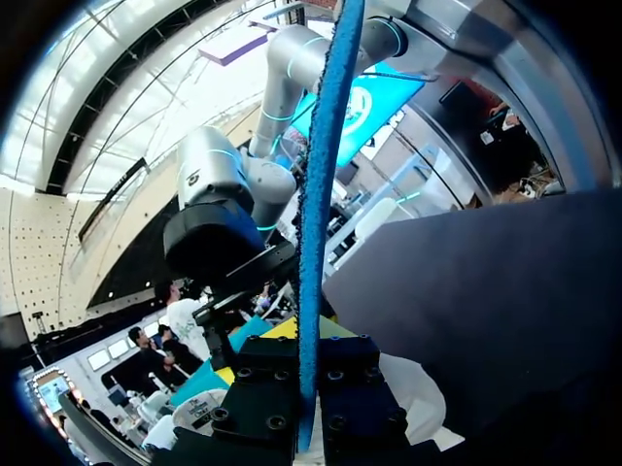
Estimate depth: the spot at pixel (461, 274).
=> 24.7 centimetres
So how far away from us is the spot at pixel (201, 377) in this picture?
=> 54.6 centimetres
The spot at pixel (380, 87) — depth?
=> 119.5 centimetres
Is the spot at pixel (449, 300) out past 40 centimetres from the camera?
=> no
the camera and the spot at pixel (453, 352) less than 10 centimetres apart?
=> no
